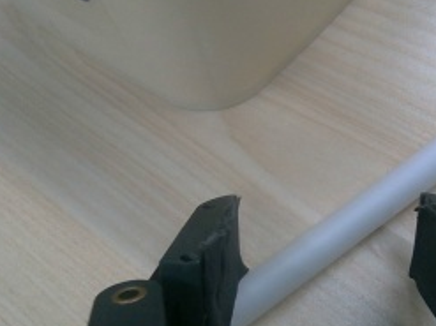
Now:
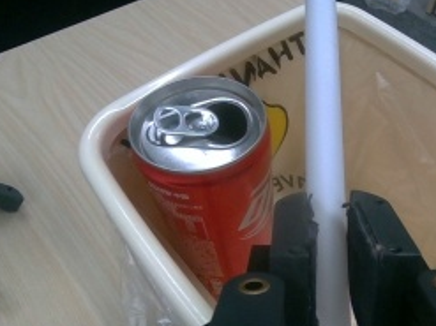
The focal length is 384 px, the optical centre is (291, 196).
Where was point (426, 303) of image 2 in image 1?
on the gripper
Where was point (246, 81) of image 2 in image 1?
out of view
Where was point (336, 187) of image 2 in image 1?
moved
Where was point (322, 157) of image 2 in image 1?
moved
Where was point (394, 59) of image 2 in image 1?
out of view
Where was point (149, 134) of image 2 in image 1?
out of view
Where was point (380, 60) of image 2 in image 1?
out of view
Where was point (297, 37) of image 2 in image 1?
out of view
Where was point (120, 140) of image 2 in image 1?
out of view
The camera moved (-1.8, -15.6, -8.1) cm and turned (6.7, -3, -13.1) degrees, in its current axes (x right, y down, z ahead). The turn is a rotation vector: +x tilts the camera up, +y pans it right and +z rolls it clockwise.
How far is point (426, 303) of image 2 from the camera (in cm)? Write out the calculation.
In image 1: it moves with the camera, so can't triangulate
Depth ≈ 6.7 cm
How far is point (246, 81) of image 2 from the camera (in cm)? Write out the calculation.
In image 1: out of view, so can't triangulate
Depth ≈ 20.6 cm
